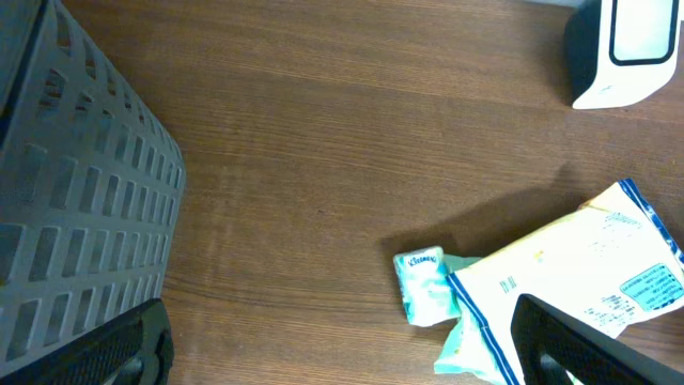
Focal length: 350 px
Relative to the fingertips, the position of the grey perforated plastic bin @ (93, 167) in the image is higher.
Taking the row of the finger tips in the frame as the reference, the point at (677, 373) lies below it.
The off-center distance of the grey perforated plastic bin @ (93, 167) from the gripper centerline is 5.9 inches left.
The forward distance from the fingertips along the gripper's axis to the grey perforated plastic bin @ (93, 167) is 4.8 inches.
